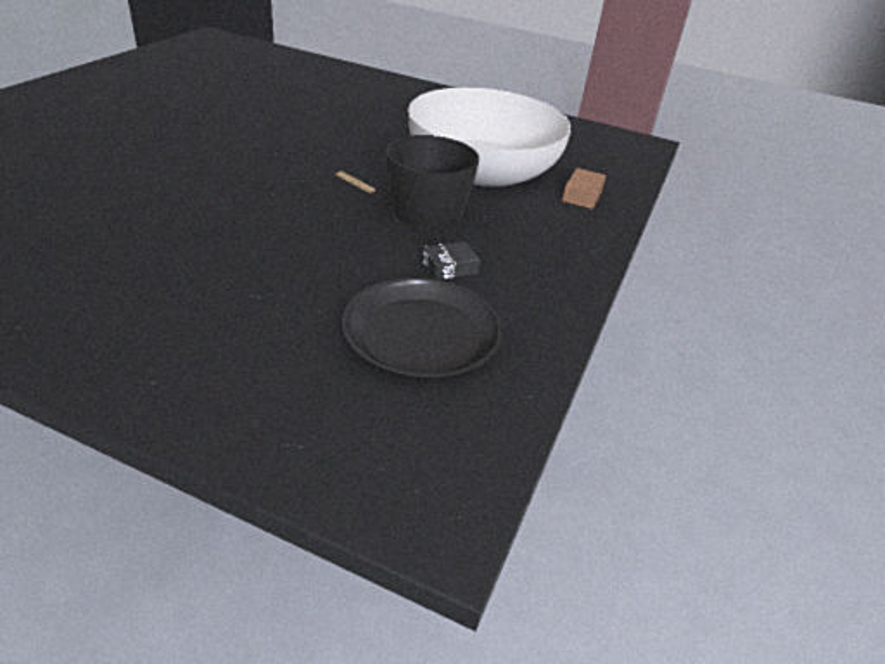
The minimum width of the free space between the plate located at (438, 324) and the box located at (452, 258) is 24 millimetres.
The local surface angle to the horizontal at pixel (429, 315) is 0°.
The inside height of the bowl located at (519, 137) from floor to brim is 76 millimetres.
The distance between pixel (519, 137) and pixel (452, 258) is 428 millimetres.
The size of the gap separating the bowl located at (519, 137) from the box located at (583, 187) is 33 millimetres.
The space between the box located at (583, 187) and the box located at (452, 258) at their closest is 240 millimetres.
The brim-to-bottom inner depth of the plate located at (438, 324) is 16 millimetres.
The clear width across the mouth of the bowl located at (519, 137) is 255 millimetres.
